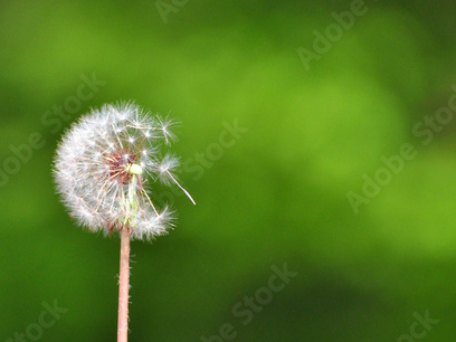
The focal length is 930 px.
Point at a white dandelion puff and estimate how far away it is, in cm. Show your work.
Pixel: (116, 170)
Opposite edges: (110, 104), (122, 230)
Span in the image = √((122 - 110)² + (230 - 104)²) = 127 px
True span ≈ 4.0 cm
Distance = focal length · true span / span in the image = 930 · 4.0 / 127 = 29.3 cm
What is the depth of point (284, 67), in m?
0.372
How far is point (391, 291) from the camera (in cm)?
36.6
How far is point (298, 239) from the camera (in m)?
0.367
